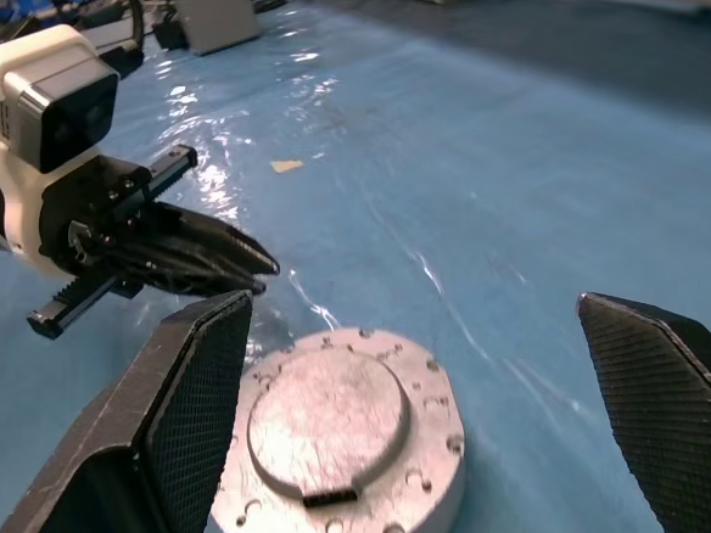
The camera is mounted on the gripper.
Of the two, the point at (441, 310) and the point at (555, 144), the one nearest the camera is the point at (441, 310).
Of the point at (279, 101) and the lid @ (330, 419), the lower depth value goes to the lid @ (330, 419).
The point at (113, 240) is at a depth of 0.220 meters.
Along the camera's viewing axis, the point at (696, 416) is 0.067 meters out.
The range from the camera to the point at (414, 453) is 0.156 meters.
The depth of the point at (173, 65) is 0.879 meters.
